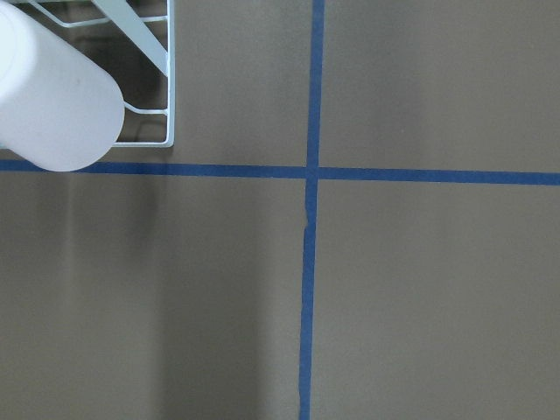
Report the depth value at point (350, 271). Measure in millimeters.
330
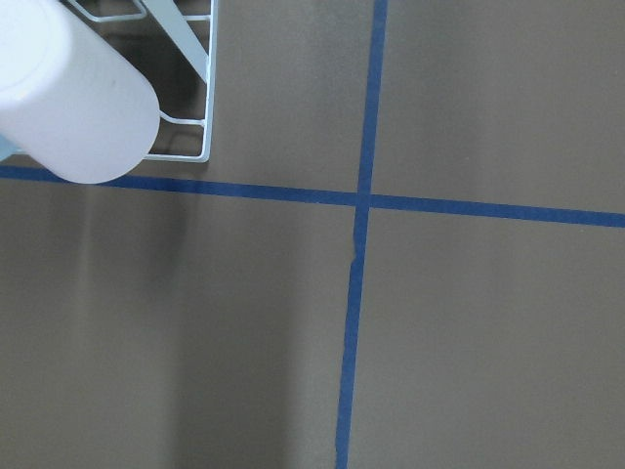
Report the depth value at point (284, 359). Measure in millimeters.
330
